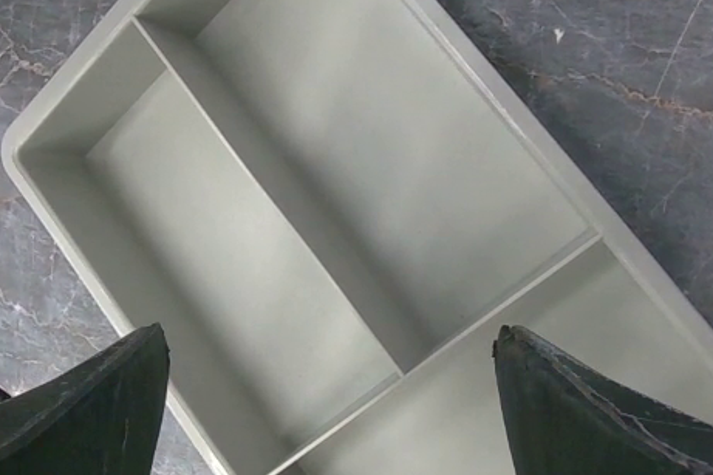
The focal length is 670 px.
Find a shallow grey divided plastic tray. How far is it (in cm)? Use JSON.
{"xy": [305, 192], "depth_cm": 22.9}
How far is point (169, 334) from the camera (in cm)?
23.1
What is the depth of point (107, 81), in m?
0.228
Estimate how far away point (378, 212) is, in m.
0.223
